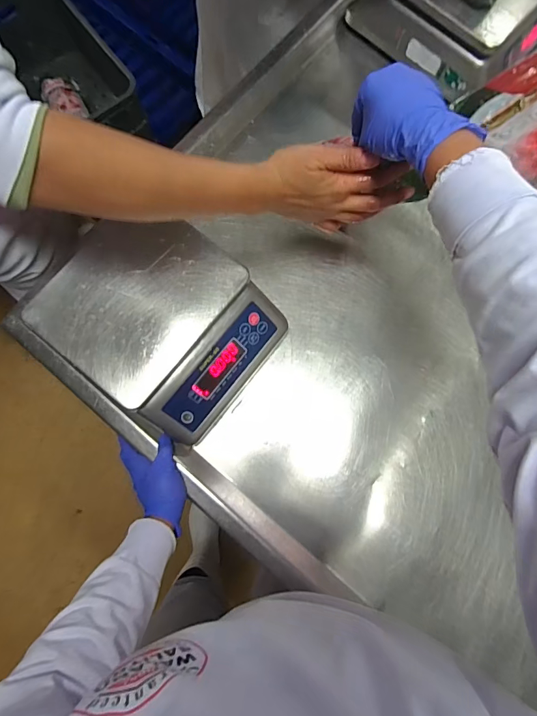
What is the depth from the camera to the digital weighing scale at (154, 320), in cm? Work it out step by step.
Edge pixels: (83, 238), (252, 376)
Physical size parallel to the image plane ≈ 28.6 cm
Size in the image = √((252 − 83)² + (376 − 238)²) = 218 px
Focal length ≈ 410 px
Distance = focal length × physical size / size in the image = 410 × 28.6 / 218 = 53.8 cm
